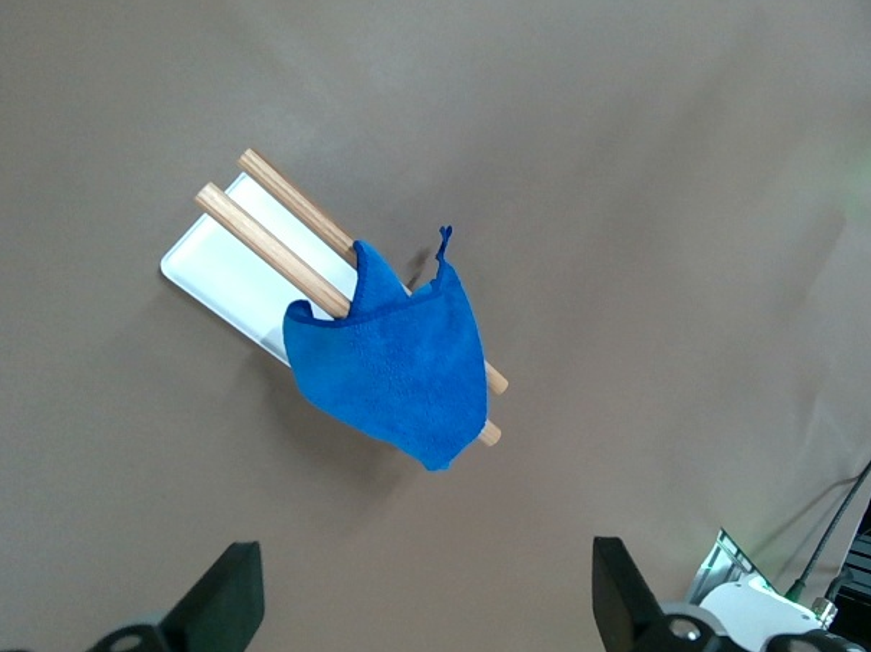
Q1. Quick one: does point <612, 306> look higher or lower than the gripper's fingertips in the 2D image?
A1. Higher.

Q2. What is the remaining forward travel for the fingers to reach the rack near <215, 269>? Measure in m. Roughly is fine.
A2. 0.26 m.

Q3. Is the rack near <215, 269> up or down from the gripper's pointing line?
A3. Up.

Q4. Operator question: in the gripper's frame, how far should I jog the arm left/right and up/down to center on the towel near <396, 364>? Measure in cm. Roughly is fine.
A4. 3 cm to the left / 3 cm up.

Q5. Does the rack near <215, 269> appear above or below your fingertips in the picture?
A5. Above.

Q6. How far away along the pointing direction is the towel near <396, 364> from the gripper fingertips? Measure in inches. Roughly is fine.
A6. 7 in.

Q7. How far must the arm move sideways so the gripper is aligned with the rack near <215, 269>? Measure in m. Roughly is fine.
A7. 0.18 m to the left.

